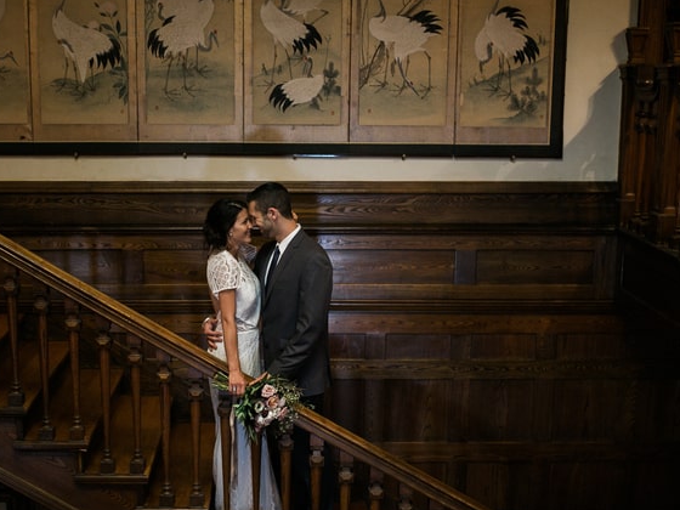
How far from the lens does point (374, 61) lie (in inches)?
207

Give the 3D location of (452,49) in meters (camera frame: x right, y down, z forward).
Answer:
(0.64, -1.18, 5.28)

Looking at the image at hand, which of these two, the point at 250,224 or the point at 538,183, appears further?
the point at 538,183

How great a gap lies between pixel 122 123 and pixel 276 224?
1.79 meters

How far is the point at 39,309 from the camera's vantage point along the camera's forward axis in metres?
3.62

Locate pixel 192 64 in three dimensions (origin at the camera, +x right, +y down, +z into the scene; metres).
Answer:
(-0.85, -1.09, 5.19)

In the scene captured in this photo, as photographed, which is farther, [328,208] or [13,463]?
[328,208]

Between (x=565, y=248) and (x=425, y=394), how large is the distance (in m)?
1.18

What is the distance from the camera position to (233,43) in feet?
17.0

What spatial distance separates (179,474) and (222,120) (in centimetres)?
209

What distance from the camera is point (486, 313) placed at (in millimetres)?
5383

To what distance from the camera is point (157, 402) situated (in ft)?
16.3

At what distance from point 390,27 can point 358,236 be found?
47.2 inches

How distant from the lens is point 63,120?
5.18 meters

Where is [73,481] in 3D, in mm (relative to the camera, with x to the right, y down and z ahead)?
(-1136, 967, 3813)

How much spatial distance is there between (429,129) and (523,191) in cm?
65

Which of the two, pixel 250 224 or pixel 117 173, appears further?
pixel 117 173

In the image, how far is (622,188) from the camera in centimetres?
534

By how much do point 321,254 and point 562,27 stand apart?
2.34 m

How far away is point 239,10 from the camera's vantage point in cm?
515

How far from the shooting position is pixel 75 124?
519 cm
